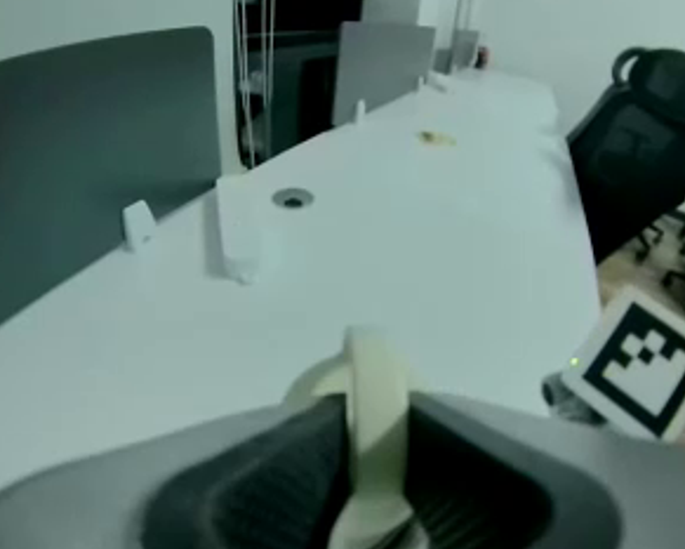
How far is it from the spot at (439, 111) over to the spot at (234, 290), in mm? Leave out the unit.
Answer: 974
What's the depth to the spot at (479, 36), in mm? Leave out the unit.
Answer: 1934
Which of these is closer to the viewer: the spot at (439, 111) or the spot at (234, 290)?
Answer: spot at (234, 290)
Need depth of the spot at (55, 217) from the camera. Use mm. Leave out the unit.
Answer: 325
